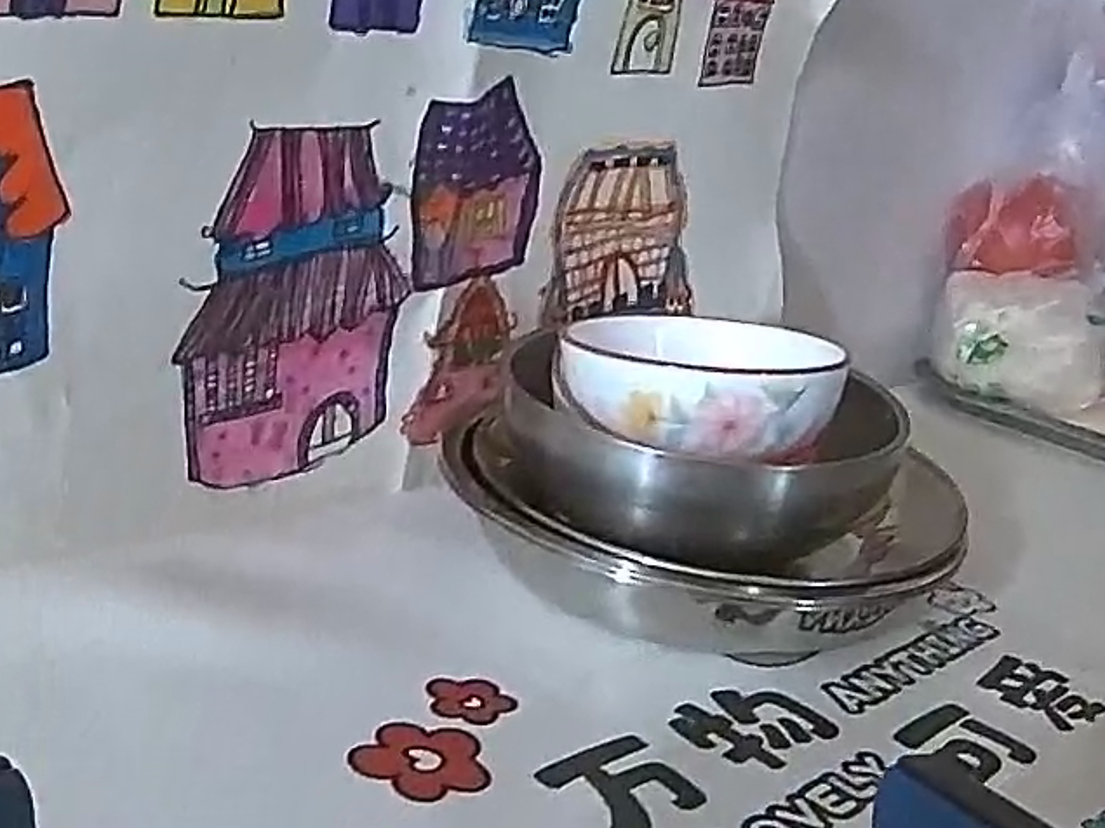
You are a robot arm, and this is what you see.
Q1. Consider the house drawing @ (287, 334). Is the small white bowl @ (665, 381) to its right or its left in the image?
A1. right

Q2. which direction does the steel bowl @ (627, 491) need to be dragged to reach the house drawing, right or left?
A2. left

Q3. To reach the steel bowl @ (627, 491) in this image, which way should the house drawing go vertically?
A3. down

